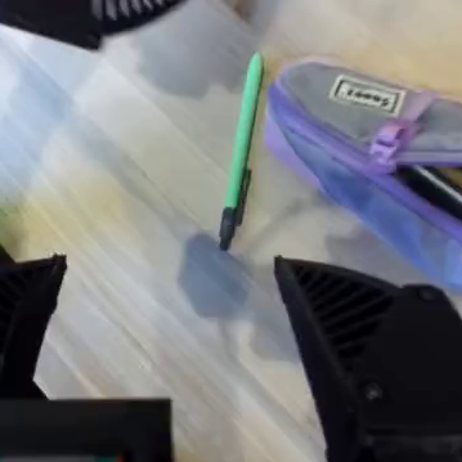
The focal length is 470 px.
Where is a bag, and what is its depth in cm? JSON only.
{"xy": [358, 129], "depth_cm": 25.2}
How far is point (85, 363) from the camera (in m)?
0.424
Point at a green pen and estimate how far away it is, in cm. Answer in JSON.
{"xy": [241, 173], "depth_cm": 35.0}
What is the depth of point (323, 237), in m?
0.338
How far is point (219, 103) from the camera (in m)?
0.359
